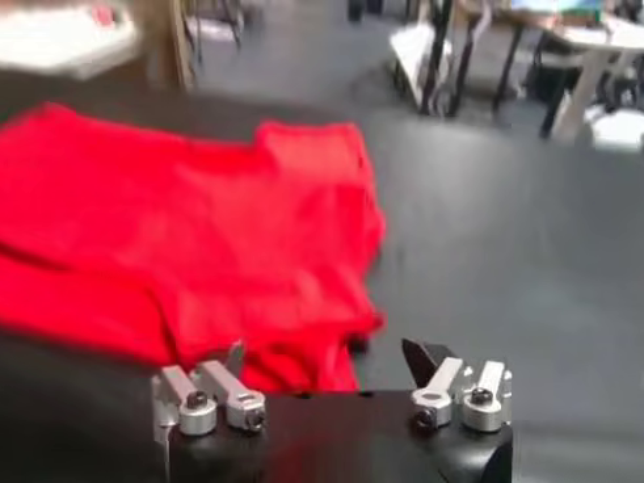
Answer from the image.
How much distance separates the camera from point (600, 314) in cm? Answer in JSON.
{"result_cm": 42.2}
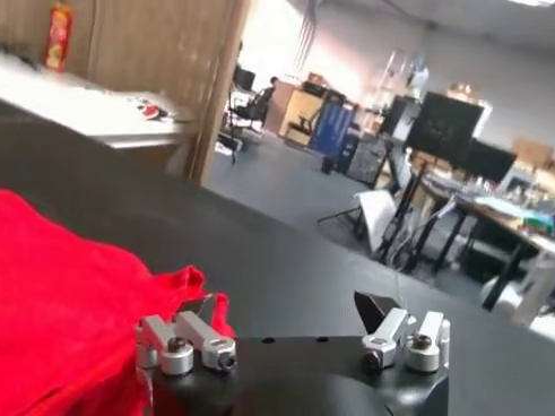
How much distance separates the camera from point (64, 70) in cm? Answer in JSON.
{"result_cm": 142.8}
